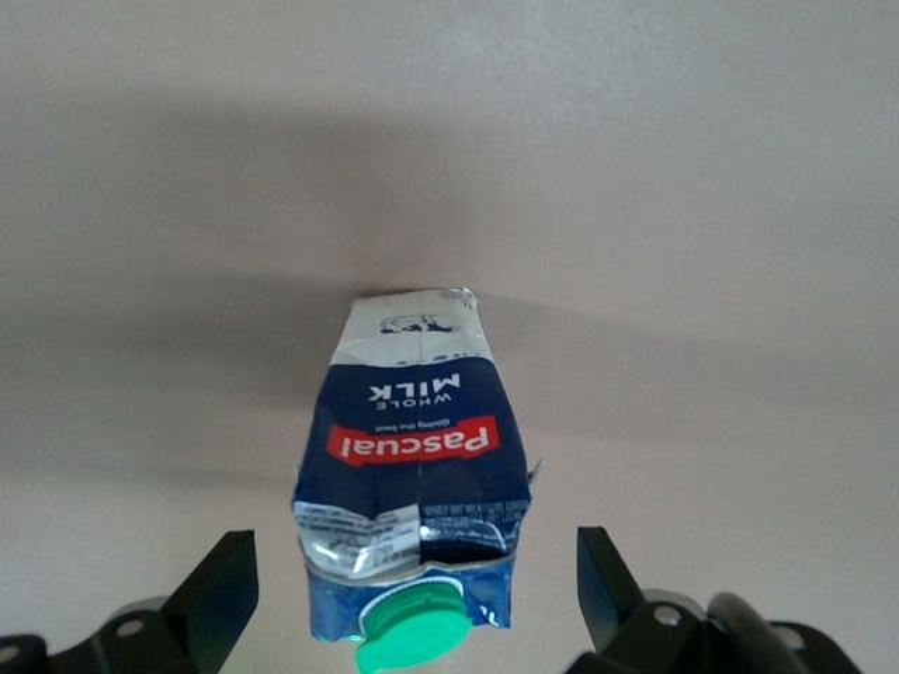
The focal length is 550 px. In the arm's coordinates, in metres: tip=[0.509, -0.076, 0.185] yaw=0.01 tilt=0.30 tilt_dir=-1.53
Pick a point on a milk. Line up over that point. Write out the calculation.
Milk: at (410, 479)
Spot straight below the gripper: (416, 537)
Gap right in the picture ≈ -0.002 m
Gap up in the picture ≈ 0.020 m
Picture right, in the arm's axes = (cos(yaw), sin(yaw)) = (cos(0.01), sin(0.01)) = (1.000, 0.010)
Picture up, in the arm's axes = (-sin(yaw), cos(yaw)) = (-0.010, 1.000)
Move = gap right × picture right + gap up × picture up = -0.002 × (1.000, 0.010) + 0.020 × (-0.010, 1.000) = (-0.002, 0.020) m
New position = tip + move = (0.509, -0.076) + (-0.002, 0.020) = (0.507, -0.056) m
Length of the move = √((-0.002)² + 0.020²) = 0.02010 m
Lined up before moving (within 0.02 m)? 0.02010 ≥ 0.02, so no
